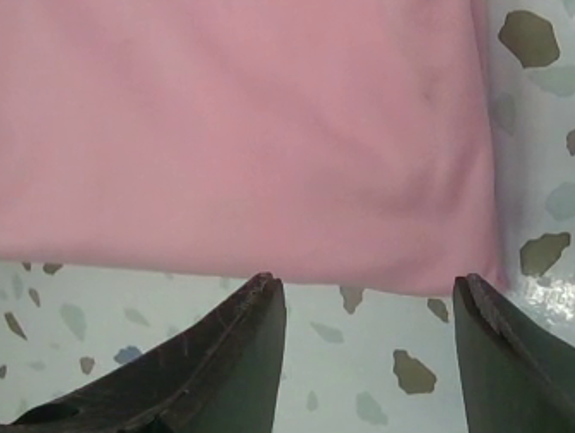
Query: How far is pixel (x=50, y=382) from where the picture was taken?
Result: 36.0 cm.
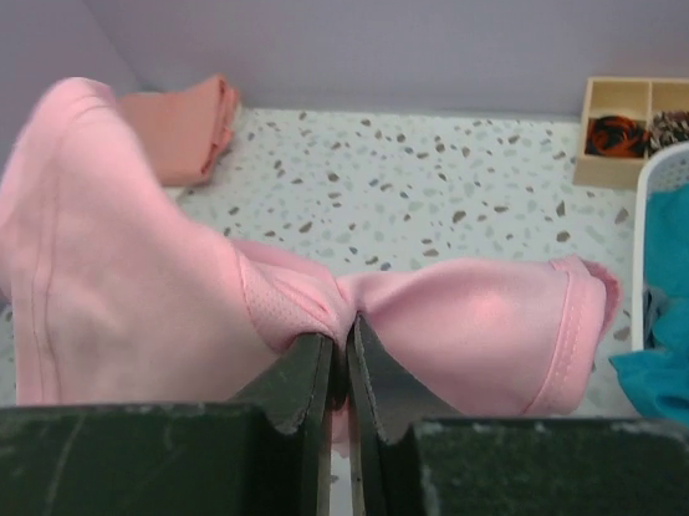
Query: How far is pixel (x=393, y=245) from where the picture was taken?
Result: 70.0 cm.
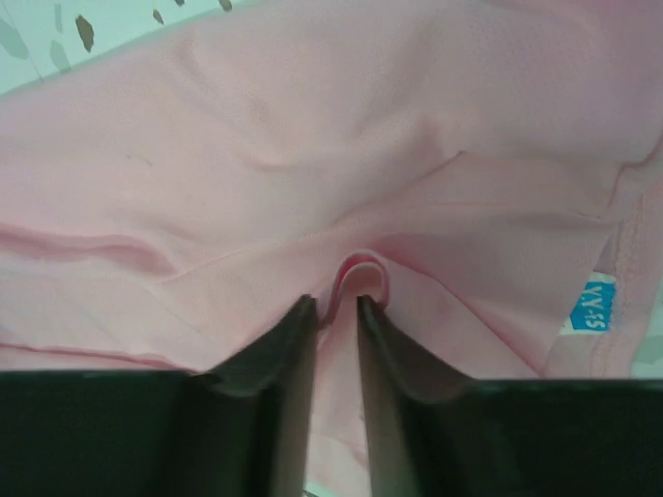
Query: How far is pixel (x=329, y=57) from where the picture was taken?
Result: 13.4 cm.
